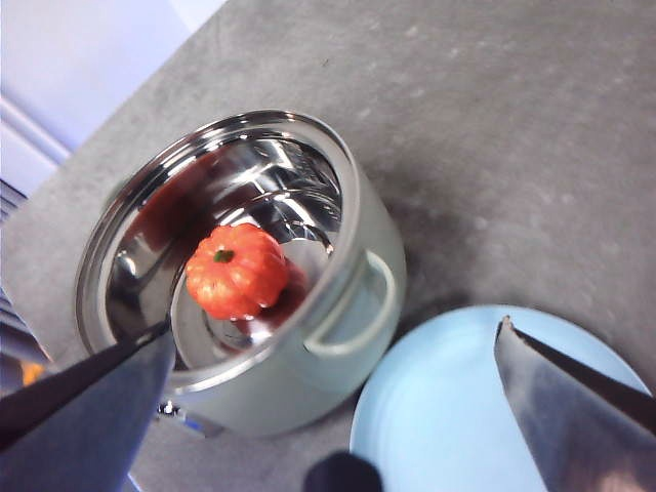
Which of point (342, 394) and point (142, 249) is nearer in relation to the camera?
point (342, 394)

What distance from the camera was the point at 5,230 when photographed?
0.719 meters

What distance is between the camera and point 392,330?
1.147ft

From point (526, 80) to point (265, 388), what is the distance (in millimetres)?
401

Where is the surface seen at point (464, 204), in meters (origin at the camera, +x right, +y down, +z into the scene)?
(0.120, -0.038, 0.431)

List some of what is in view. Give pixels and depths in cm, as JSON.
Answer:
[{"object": "pumpkin", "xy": [236, 272], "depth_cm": 35.1}]

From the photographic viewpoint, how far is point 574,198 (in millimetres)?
393

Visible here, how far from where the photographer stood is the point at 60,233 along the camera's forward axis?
656mm

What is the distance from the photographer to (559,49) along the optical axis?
1.592ft

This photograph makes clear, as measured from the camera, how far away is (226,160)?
40.8cm

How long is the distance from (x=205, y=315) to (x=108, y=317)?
0.297 ft

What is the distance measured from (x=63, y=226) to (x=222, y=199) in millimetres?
369

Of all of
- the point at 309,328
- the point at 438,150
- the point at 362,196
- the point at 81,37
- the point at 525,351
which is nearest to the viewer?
the point at 525,351

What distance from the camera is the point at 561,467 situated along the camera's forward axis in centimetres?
10.1

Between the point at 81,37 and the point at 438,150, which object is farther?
the point at 81,37

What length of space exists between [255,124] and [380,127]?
185mm

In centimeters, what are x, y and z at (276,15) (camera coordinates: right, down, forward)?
(-9.8, -37.3, 75.7)

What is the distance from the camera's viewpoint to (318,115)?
0.581 meters
